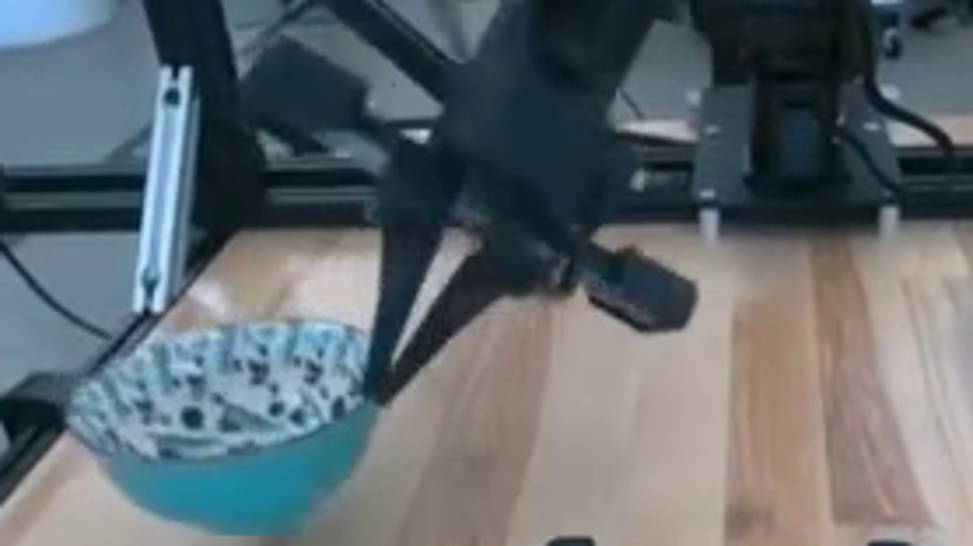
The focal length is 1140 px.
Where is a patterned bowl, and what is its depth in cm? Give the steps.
Location: (222, 481)
Edges: (71, 428), (369, 428)
Size in pixels = 369 - 71 = 298 px
Actual size ≈ 12.2 cm
Depth = focal length × actual size / size in pixels = 1140 × 12.2 / 298 = 46.7 cm
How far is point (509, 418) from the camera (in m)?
0.535
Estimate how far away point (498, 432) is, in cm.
52.4
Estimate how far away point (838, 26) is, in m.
0.641
